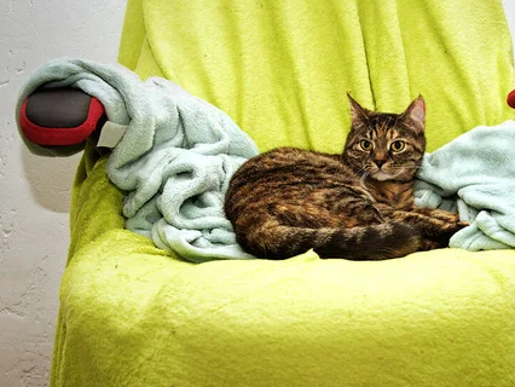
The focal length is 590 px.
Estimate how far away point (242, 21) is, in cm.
94.8
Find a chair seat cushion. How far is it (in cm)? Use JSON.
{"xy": [328, 344], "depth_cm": 50.8}
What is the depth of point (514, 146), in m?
0.74
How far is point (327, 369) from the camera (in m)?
0.51
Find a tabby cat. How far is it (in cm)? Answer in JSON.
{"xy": [341, 195], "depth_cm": 80.2}
